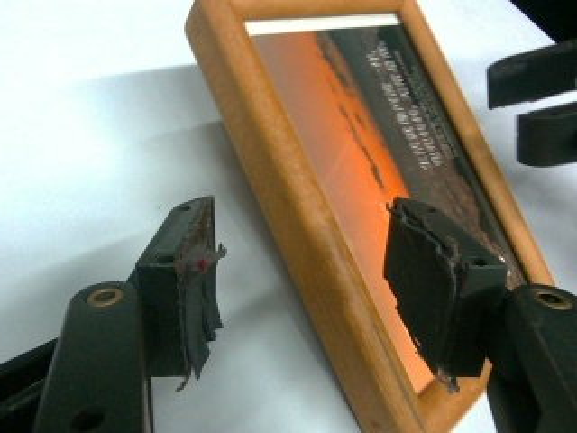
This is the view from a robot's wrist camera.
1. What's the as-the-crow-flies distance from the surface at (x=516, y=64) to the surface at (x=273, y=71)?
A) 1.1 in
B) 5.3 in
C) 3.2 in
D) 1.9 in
B)
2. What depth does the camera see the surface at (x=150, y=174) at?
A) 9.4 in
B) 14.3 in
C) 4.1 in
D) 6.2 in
D)
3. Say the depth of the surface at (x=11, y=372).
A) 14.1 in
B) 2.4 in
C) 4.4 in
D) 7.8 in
B)
